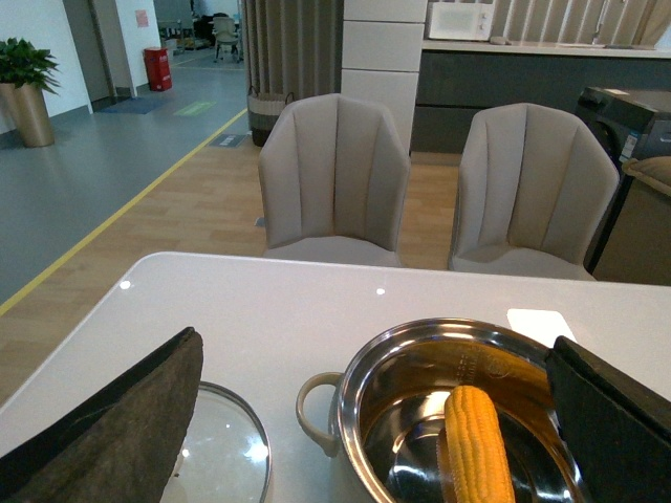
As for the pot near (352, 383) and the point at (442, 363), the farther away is the point at (442, 363).
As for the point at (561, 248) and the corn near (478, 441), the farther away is the point at (561, 248).
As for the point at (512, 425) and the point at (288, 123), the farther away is the point at (288, 123).
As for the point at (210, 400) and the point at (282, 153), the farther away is the point at (282, 153).
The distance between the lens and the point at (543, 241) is 54.3 in.
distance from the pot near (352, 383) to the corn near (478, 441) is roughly 4.5 in
